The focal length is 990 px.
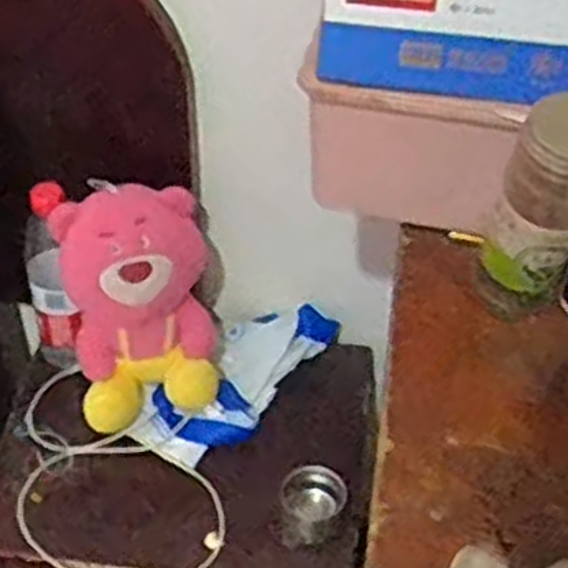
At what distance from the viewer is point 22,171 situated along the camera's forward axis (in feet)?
3.268

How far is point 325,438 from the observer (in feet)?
3.427

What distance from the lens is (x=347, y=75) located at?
2.128 ft

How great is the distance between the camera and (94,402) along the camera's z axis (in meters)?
1.049

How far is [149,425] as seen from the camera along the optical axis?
3.430ft

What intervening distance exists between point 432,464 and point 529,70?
0.253 meters

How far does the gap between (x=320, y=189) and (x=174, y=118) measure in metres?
0.254

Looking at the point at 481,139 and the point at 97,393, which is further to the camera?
the point at 97,393

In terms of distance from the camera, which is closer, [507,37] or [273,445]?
[507,37]

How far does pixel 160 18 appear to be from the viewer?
894 millimetres

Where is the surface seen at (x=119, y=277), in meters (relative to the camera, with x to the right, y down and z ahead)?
(-0.161, -0.005, 0.969)

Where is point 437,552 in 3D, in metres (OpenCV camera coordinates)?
(0.087, 0.152, 0.547)

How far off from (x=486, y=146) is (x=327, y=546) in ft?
1.486

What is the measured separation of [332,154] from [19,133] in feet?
1.293

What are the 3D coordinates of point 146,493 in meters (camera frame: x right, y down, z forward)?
(-0.141, 0.215, 1.000)

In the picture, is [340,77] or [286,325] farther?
[286,325]

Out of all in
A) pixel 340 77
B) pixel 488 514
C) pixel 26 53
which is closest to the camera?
pixel 488 514

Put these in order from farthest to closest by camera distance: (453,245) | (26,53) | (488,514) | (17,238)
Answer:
(17,238) → (26,53) → (453,245) → (488,514)

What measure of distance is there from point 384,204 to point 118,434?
0.447m

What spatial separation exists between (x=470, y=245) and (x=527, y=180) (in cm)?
13.9

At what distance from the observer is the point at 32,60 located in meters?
0.930

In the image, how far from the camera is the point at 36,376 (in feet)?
3.566

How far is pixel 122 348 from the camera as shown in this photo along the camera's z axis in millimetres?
1032
